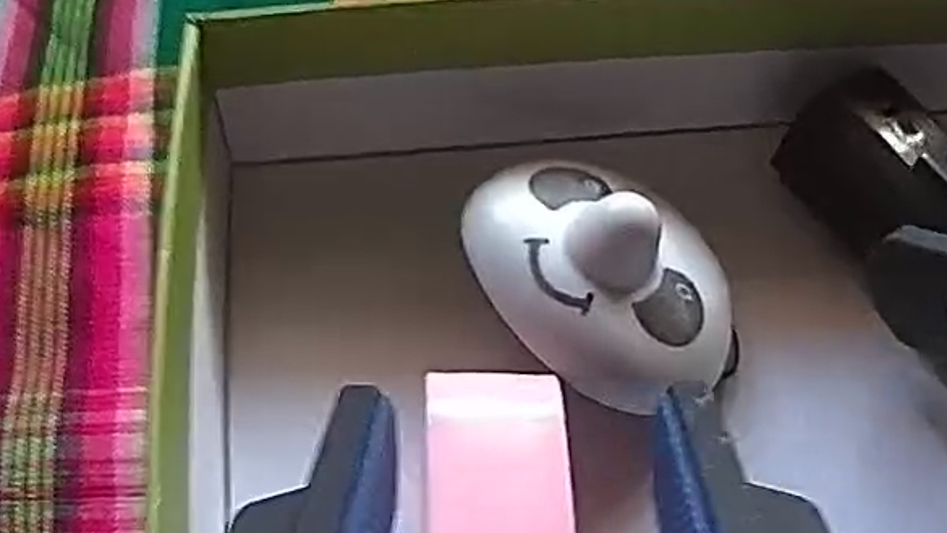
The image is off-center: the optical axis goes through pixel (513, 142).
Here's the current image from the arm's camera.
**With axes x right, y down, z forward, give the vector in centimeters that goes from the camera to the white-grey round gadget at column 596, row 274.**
(1.1, 1.6, 13.6)

